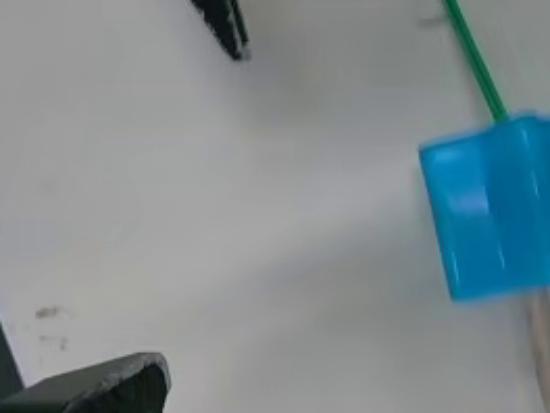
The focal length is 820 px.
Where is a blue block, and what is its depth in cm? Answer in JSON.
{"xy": [519, 188], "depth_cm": 14.2}
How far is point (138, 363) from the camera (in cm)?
9.8
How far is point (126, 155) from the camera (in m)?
0.162
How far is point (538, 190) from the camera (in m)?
0.141
